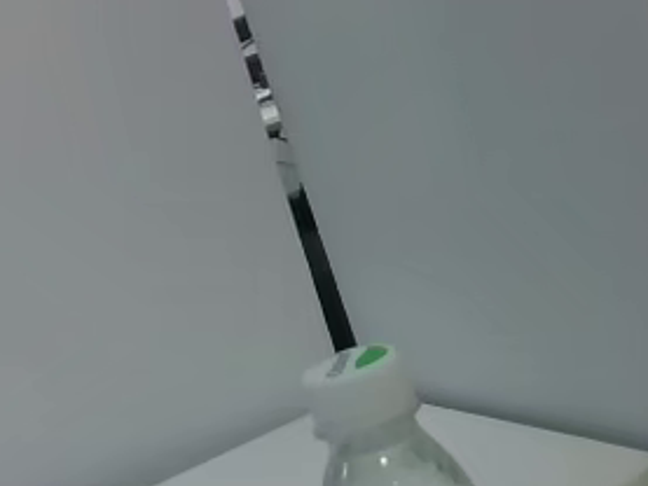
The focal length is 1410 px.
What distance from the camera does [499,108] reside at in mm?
772

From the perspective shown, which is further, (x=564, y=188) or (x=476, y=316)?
(x=476, y=316)

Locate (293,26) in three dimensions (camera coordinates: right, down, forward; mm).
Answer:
(-20, -141, 931)

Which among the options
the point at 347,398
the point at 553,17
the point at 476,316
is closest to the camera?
the point at 347,398

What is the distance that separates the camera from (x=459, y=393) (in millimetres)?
921

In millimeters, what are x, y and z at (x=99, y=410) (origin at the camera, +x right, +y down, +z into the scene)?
(-152, 114, 955)

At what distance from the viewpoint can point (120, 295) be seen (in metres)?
0.956

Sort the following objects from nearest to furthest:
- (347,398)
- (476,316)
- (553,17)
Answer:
1. (347,398)
2. (553,17)
3. (476,316)

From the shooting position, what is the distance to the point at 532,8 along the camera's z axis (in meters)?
0.718

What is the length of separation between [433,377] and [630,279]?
9.39 inches

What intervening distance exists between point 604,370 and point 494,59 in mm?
180

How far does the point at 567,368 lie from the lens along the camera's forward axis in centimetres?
80.6

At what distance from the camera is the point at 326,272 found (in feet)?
3.336

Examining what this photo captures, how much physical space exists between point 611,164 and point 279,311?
1.168 feet

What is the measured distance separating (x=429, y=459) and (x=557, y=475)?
362mm

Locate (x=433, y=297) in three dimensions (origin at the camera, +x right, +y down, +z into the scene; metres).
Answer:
(0.070, 0.035, 0.904)

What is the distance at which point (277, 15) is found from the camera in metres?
0.947

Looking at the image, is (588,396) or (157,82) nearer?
(588,396)

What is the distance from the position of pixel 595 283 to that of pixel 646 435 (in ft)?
0.290

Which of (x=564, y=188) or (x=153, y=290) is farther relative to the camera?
(x=153, y=290)

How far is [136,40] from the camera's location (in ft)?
3.121

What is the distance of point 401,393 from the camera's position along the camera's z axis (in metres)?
0.412

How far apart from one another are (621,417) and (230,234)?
32.6cm
